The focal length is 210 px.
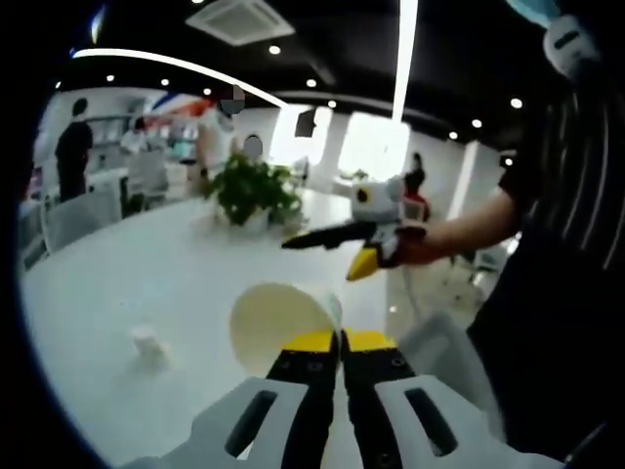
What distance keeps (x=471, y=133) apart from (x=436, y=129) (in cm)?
95.4

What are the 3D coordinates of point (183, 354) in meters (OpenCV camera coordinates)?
(-0.286, 0.215, 0.270)

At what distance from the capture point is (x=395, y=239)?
281mm

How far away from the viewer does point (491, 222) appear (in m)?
0.31

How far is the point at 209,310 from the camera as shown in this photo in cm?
39.6

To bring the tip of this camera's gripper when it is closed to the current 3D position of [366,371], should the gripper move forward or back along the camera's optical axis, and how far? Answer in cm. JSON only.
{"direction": "back", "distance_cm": 5.1}

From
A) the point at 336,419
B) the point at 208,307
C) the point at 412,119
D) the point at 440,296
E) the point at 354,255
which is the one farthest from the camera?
the point at 412,119

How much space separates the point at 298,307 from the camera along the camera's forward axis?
4.22 inches

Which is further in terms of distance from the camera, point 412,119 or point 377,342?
point 412,119

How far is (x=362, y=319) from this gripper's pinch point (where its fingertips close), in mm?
416

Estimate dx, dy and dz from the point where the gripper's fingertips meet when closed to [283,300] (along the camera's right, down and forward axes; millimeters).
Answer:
(-25, -18, -16)

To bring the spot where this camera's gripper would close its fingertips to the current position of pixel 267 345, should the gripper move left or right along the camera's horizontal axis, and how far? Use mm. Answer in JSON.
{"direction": "left", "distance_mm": 37}

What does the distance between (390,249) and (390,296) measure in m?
1.92

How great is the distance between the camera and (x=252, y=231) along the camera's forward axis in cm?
79.8

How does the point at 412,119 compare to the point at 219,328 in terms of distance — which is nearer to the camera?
the point at 219,328

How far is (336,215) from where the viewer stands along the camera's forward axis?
1338mm

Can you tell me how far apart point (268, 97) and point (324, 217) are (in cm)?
509.2

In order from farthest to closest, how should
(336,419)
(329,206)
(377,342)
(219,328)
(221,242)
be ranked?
(329,206)
(221,242)
(219,328)
(336,419)
(377,342)

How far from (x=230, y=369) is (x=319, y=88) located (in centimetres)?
518.2

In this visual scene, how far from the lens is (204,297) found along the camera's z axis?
0.43 m

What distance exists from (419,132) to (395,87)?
5.395 ft

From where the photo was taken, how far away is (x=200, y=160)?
122.0 cm

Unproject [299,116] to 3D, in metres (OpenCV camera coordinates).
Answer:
(-0.409, -1.436, 2.082)

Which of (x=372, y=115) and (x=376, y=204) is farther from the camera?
(x=372, y=115)

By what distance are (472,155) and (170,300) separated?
5.50 m

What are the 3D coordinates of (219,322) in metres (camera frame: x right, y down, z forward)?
(-0.251, 0.179, 0.376)

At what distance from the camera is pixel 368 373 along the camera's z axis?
7.1 centimetres
